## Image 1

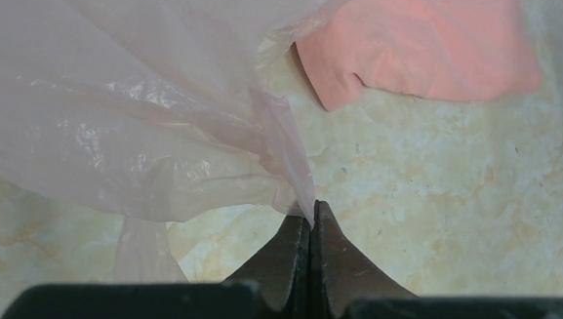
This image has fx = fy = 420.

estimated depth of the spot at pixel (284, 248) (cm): 10.3
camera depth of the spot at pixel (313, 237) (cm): 11.5
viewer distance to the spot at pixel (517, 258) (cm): 45.7
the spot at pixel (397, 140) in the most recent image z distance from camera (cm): 41.5
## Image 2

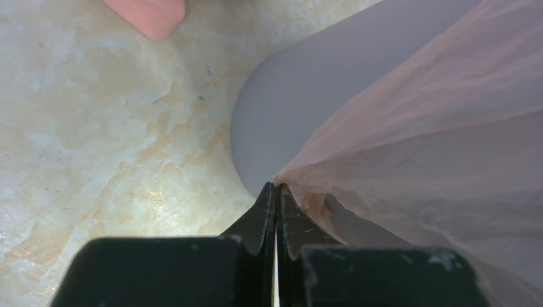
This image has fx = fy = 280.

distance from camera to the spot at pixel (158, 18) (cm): 20.5
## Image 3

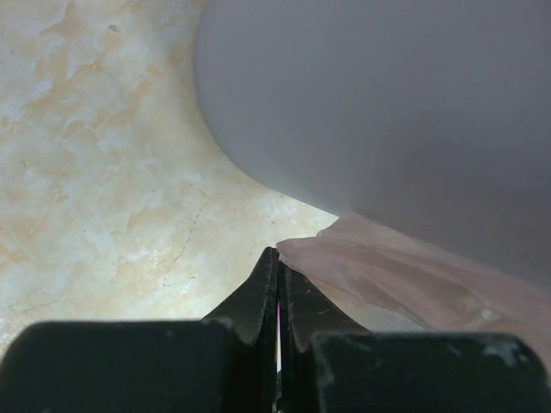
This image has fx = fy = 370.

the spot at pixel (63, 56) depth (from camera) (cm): 22.8
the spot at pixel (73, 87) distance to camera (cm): 23.3
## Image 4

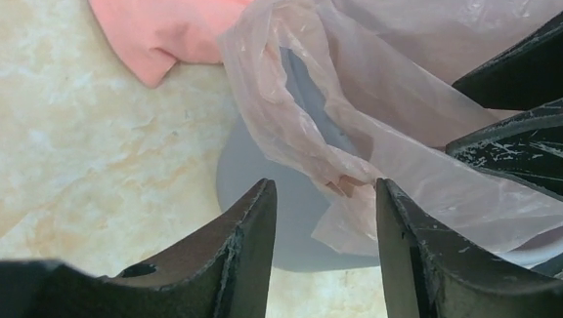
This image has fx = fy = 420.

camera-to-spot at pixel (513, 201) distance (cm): 18.2
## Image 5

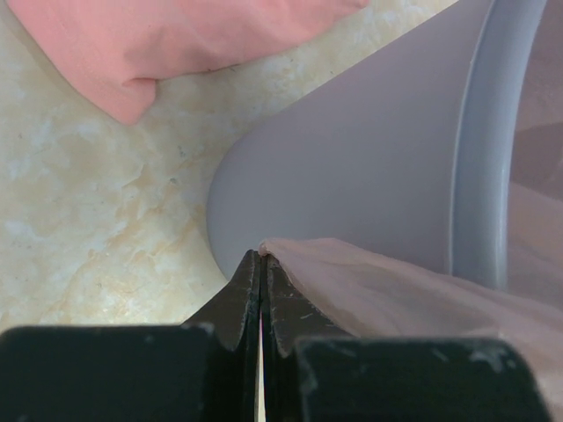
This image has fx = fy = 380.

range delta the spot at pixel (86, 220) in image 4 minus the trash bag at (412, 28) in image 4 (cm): 20.2
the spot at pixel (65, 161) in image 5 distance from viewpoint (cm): 27.7
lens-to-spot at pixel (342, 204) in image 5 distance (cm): 14.2
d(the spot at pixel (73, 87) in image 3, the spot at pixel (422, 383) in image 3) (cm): 26.1
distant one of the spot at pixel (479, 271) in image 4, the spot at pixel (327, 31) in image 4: spot at pixel (327, 31) in image 4
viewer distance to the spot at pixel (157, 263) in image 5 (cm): 31.3
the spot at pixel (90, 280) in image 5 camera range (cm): 28.7
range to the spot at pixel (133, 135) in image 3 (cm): 25.1
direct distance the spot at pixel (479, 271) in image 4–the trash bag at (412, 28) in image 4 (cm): 14.9
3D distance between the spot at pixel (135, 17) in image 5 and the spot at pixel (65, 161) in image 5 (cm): 11.7
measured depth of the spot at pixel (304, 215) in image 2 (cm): 10.3
